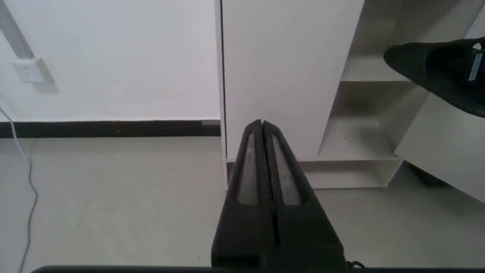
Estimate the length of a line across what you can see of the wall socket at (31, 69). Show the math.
Real size ≈ 7.6 cm
Endpoints: (30, 59), (33, 83)
Apparent size = √((33 - 30)² + (83 - 59)²) = 24 px
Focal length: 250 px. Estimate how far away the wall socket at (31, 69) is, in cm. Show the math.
Distance = focal length × real size / apparent size = 250 × 7.6 / 24 = 79.2 cm
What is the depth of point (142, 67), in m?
0.79
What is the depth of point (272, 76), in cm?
52.5
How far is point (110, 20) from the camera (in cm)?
69.9
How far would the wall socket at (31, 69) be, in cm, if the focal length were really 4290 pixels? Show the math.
Distance = focal length × real size / apparent size = 4290 × 7.6 / 24 = 1358.5 cm
